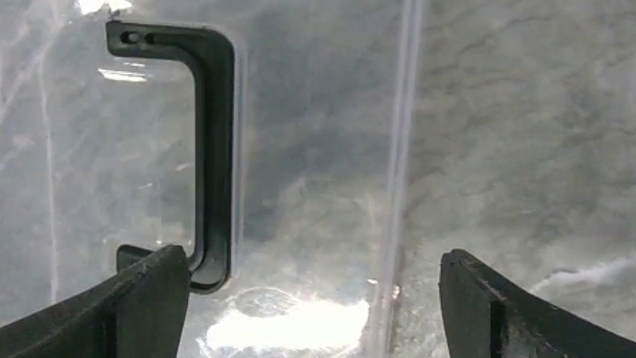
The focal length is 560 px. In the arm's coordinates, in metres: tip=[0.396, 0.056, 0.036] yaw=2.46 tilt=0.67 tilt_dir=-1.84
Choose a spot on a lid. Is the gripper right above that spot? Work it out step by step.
Lid: at (159, 47)
Where the gripper would land: (354, 220)
Offset right in the image ≈ -0.050 m
Offset up in the image ≈ 0.052 m
Image right, in the arm's axes = (cos(yaw), sin(yaw)) = (cos(2.46), sin(2.46)) = (-0.777, 0.630)
Image up, in the arm's axes = (-sin(yaw), cos(yaw)) = (-0.630, -0.777)
Move = offset right * image right + offset up * image up = -0.050 * (-0.777, 0.630) + 0.052 * (-0.630, -0.777) = (0.006, -0.072) m
Goal = tip + move = (0.396, 0.056) + (0.006, -0.072) = (0.402, -0.016) m
Distance to move = sqrt(0.006^2 + (-0.072)^2) = 0.072 m
Lined up (within 0.02 m)? 0.072 >= 0.02, so no
